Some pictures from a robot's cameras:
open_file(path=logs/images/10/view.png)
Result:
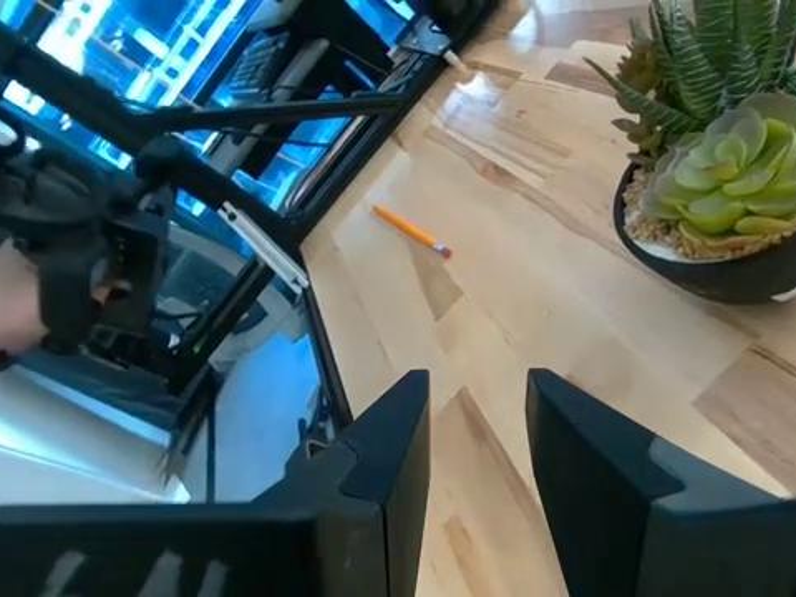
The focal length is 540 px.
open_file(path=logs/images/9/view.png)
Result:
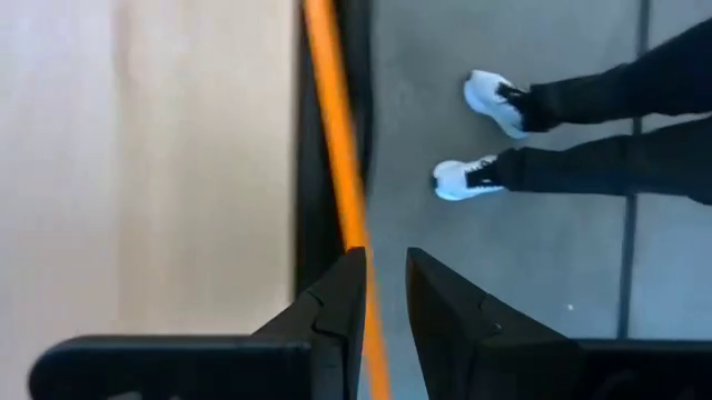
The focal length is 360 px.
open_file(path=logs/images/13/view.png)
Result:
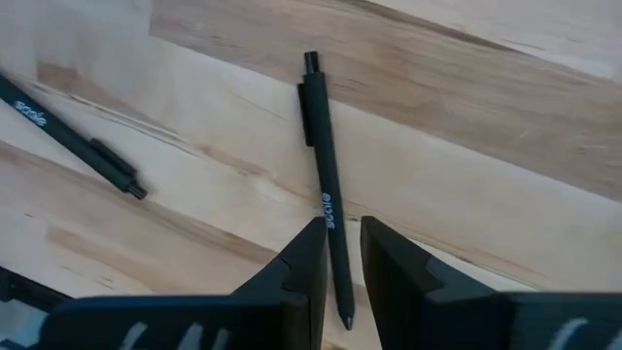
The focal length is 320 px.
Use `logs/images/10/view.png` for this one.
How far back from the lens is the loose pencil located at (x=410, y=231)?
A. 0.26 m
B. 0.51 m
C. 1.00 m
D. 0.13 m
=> B
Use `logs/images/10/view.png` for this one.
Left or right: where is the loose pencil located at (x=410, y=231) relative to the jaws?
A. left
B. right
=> A
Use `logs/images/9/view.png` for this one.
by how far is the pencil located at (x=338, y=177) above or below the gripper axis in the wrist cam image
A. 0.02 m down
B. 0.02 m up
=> B
